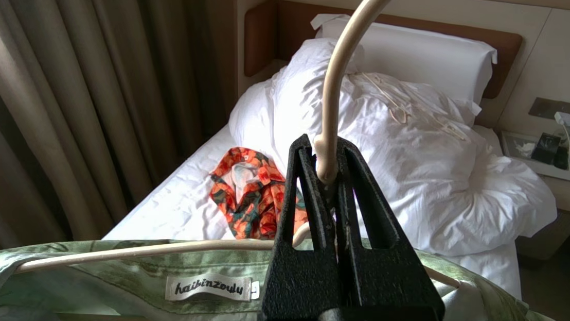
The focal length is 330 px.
How far away from the viewer does the surface at (x=198, y=96) sit?
Around 2.2 m
What is the depth value of the surface at (x=42, y=11)?
Around 1.3 m
Distance from camera to the surface at (x=137, y=210): does it exceed 1.9 m? (Y/N)
N
